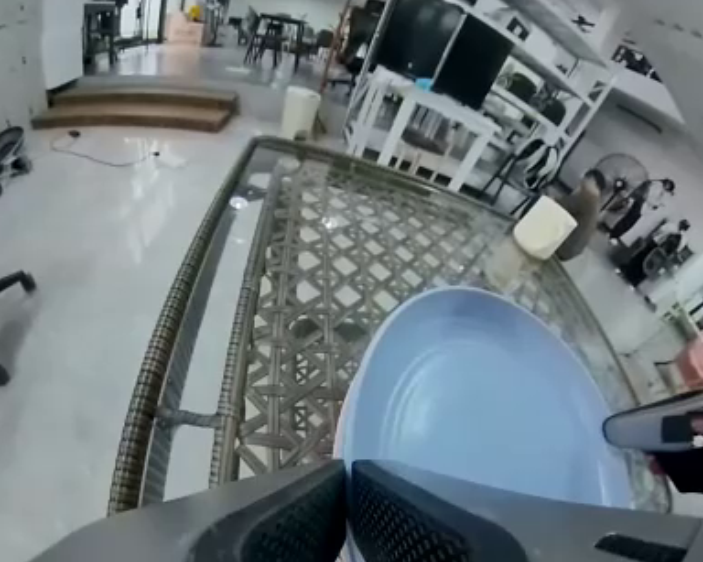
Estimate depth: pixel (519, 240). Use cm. 48.3 centimetres
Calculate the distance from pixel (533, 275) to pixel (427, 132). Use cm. 207.5 centimetres
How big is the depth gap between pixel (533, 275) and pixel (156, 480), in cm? 34.0 centimetres
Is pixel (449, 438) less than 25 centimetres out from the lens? yes
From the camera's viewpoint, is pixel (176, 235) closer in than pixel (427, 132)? yes
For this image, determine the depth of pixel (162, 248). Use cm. 103.5 centimetres
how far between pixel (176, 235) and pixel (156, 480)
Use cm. 123.9 centimetres
